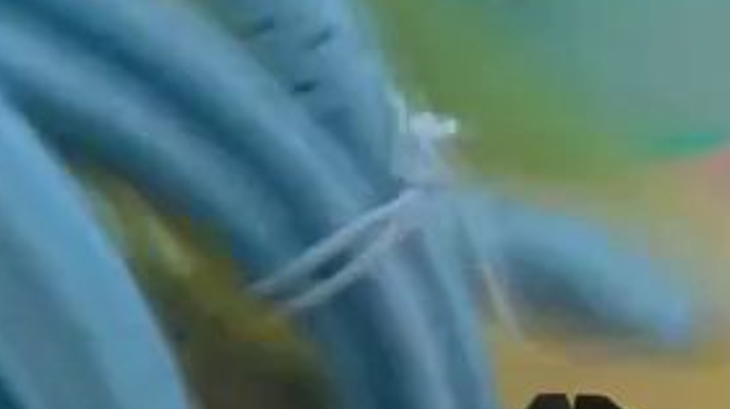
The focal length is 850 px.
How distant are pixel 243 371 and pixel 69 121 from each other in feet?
0.133

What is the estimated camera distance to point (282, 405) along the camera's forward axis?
123 mm

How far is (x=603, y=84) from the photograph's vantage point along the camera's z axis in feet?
0.581

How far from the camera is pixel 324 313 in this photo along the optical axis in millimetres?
115

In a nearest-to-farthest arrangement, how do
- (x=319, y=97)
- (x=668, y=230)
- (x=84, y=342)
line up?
(x=84, y=342), (x=319, y=97), (x=668, y=230)

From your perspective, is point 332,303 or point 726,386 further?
point 726,386

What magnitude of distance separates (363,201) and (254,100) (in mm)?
20

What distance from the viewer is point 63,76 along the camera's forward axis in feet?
0.360

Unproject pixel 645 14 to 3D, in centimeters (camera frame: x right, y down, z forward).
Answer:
(6.2, -4.2, 18.4)

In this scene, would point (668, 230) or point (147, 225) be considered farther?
point (668, 230)

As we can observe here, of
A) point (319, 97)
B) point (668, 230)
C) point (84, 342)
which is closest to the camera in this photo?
point (84, 342)

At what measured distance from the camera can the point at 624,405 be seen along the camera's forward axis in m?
0.171

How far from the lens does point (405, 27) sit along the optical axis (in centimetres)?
15.6

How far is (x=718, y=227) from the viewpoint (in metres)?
0.189

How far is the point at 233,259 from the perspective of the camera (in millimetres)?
117

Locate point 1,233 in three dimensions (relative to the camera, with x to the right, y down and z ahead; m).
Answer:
(-0.039, 0.003, 0.098)

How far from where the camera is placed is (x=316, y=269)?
0.374 ft

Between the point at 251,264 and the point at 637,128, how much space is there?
101 millimetres

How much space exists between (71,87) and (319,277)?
38 mm

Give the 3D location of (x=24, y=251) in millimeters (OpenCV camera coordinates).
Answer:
(-37, 5, 98)

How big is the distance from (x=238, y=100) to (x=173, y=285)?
0.027 m

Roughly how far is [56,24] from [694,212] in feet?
0.449

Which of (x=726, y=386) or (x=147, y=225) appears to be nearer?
(x=147, y=225)
